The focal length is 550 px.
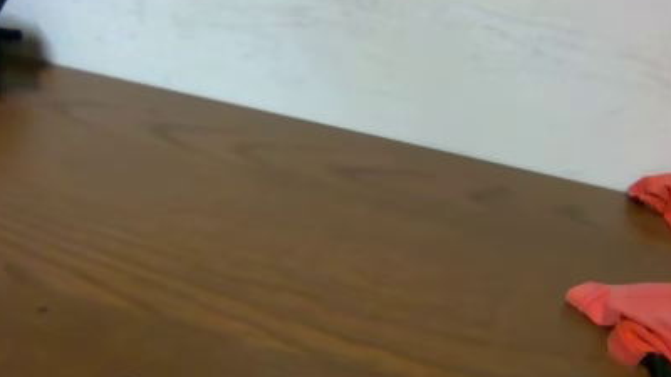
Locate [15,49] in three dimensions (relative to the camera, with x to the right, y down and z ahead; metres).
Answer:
(-0.387, -0.169, 0.728)

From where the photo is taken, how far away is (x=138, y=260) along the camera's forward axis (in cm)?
39.5

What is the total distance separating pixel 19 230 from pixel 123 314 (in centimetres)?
12.3

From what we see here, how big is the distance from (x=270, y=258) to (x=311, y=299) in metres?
0.054

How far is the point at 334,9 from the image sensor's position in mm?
588

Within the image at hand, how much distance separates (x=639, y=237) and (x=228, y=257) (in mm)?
381

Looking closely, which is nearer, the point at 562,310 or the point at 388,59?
the point at 562,310

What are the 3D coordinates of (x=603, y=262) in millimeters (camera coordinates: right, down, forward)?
(234, 64, 448)

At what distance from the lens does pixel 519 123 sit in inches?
22.80

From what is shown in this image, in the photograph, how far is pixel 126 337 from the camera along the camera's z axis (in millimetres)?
330

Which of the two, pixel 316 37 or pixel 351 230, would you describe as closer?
pixel 351 230

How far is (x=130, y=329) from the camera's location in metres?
0.335

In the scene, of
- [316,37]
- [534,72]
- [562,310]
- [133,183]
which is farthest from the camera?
[316,37]

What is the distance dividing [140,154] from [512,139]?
14.95 inches

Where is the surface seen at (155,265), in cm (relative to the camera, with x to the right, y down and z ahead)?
(-12.3, 5.4, 39.1)

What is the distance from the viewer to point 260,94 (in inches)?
25.79

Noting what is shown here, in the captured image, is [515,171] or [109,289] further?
[515,171]

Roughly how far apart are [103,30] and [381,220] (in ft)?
1.397

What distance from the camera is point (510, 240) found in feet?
1.523

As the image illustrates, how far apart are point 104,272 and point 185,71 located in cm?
34.9

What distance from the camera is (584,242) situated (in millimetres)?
473

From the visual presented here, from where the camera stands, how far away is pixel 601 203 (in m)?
0.546

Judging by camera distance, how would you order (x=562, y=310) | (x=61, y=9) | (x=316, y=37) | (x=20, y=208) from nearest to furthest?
1. (x=562, y=310)
2. (x=20, y=208)
3. (x=316, y=37)
4. (x=61, y=9)
